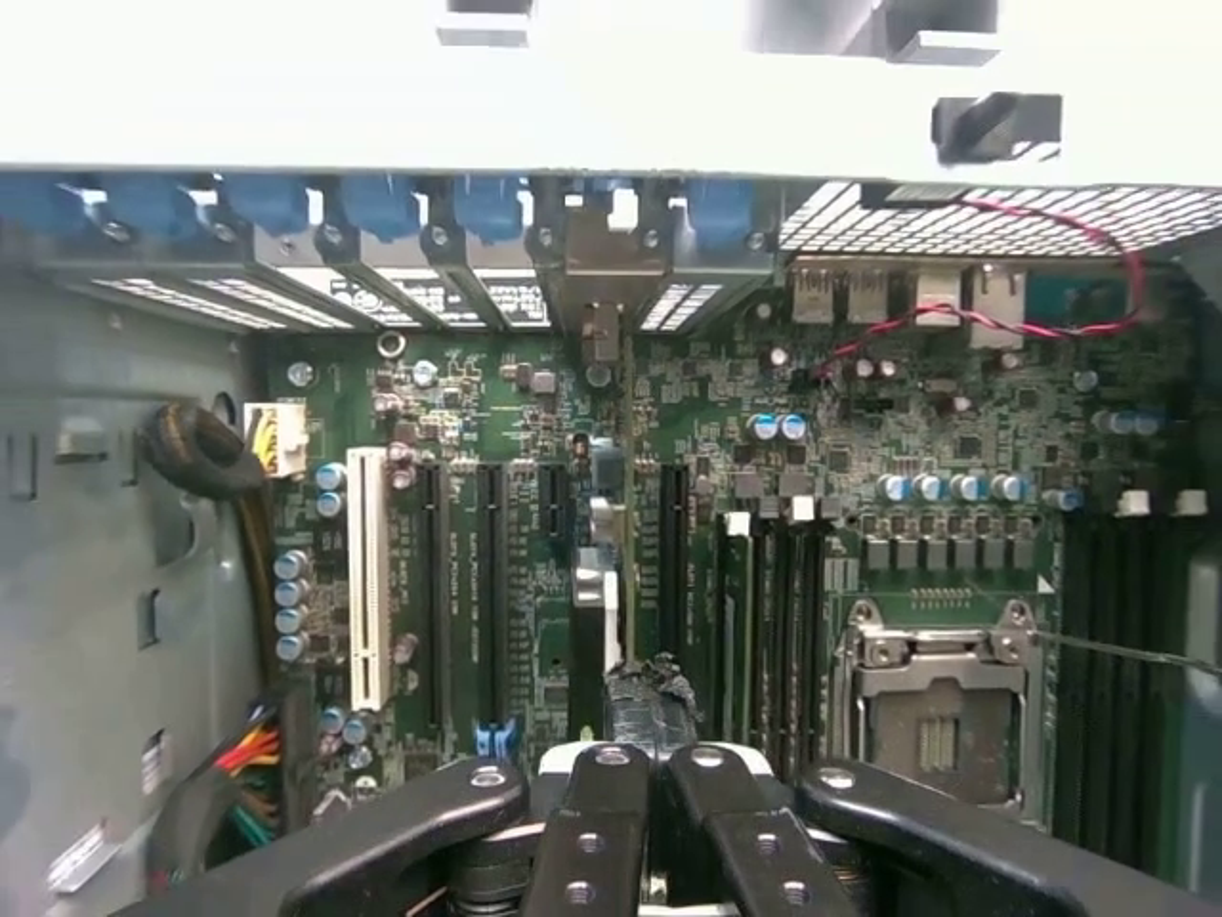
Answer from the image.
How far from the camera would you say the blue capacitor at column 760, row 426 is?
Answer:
25.1 centimetres
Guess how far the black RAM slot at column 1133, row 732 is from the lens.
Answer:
26.7 centimetres
